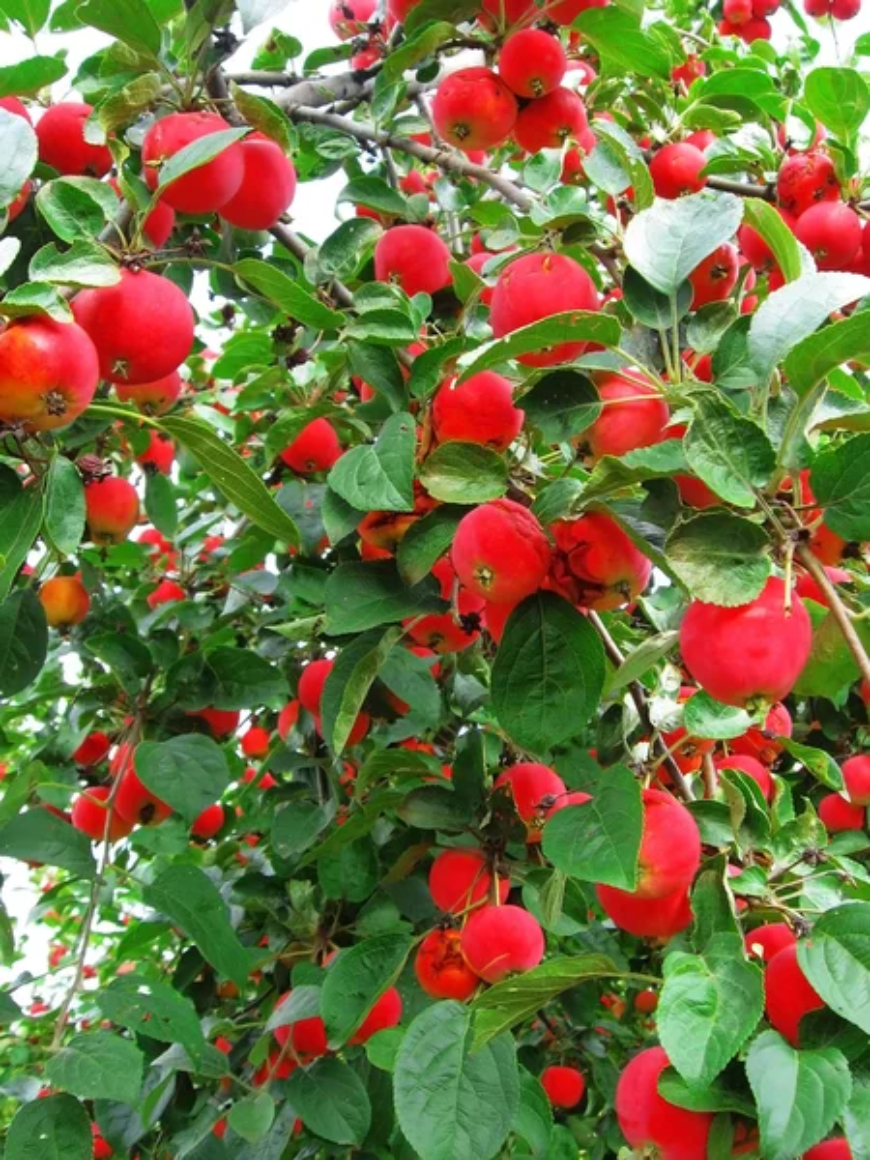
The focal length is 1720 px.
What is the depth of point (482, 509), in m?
0.591
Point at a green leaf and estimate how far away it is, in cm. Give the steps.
Location: (546, 673)
Endpoints: (538, 753), (553, 594)
Span in the image = √((553 - 538)² + (753 - 594)²) = 160 px
Physical span ≈ 5.6 cm
Depth = focal length · physical span / span in the image = 1720 · 5.6 / 160 = 60.2 cm
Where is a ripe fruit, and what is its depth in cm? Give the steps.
Location: (747, 646)
Endpoints: (683, 660), (811, 633)
Span in the image = √((811 - 683)² + (660 - 633)²) = 131 px
Physical span ≈ 4.0 cm
Depth = focal length · physical span / span in the image = 1720 · 4.0 / 131 = 52.5 cm
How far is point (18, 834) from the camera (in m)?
0.732
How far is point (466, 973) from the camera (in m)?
0.671
